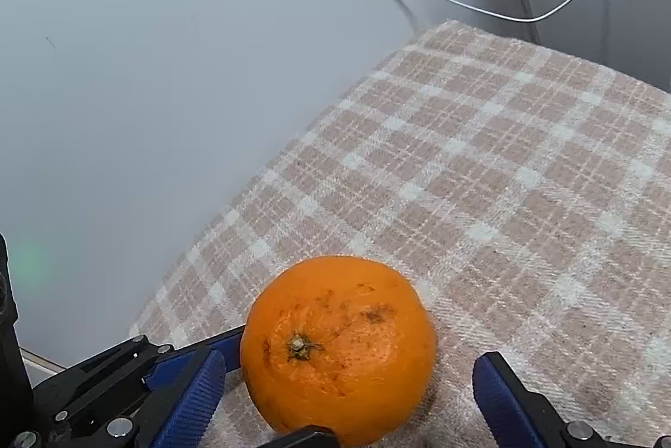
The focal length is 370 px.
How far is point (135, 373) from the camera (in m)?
0.139
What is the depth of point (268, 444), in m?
0.093
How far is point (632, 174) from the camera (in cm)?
13.2
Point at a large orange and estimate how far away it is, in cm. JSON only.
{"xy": [336, 350], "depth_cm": 10.5}
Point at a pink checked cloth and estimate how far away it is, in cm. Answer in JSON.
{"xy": [579, 209], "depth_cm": 14.0}
